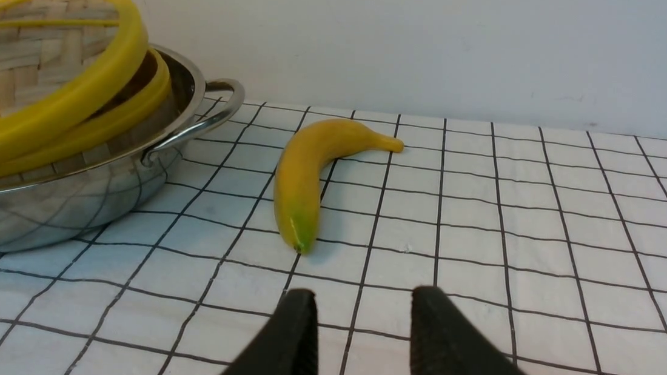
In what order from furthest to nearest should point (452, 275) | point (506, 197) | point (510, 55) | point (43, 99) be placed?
1. point (510, 55)
2. point (506, 197)
3. point (452, 275)
4. point (43, 99)

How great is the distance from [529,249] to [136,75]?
31.5 cm

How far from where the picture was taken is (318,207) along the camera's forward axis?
405 mm

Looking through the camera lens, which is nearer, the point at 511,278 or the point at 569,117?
the point at 511,278

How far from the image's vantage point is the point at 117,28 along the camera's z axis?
0.385m

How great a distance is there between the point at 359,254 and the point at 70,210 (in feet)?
0.634

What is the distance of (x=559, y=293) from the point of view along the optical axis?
0.359 metres

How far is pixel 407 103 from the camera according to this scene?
1.900 feet

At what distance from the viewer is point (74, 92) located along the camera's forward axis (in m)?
0.336

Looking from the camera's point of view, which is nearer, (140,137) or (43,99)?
(43,99)

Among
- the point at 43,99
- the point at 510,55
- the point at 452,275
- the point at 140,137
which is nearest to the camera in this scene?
the point at 43,99

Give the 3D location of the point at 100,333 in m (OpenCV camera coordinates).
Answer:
(-0.135, 0.085, 0.324)

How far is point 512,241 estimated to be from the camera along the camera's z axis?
404 mm

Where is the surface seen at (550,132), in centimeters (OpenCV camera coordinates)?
(22.0, -5.5, 55.3)

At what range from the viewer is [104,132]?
0.373 m

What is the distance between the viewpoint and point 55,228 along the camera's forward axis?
1.210 ft

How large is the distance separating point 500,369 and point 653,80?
1.773 feet

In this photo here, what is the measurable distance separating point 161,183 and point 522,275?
27.4cm

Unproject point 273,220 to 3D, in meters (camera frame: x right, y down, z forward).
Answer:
(-0.046, 0.025, 0.419)

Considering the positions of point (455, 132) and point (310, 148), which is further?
point (455, 132)

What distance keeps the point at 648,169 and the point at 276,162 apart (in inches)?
13.31

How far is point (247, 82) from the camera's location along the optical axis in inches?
23.61

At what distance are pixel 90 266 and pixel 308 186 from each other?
6.21 inches
